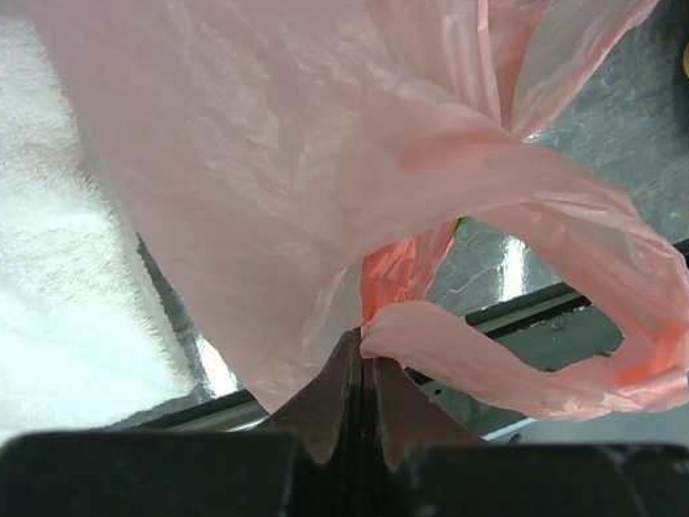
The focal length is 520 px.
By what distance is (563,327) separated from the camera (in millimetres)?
424

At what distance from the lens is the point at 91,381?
0.246 m

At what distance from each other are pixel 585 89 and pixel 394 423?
0.983ft

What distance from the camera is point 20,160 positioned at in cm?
19.0

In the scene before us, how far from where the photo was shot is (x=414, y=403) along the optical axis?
0.301 ft

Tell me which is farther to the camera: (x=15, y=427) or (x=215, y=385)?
(x=215, y=385)

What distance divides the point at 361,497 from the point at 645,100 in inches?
13.50

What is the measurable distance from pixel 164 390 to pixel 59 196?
11.3cm

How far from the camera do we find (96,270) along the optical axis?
220 mm

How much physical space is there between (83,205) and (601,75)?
11.61 inches

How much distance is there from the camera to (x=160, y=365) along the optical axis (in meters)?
0.250

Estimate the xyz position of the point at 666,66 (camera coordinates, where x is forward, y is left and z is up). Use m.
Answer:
(0.323, -0.208, 0.124)

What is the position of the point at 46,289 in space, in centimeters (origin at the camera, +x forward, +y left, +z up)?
(21.4, 12.2, -1.3)

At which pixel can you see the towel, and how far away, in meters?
(34,288), 0.212 meters

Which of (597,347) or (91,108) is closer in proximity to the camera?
(91,108)

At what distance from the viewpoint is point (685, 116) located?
350 mm

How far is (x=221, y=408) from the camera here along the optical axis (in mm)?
348

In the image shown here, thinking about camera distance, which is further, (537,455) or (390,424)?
(390,424)
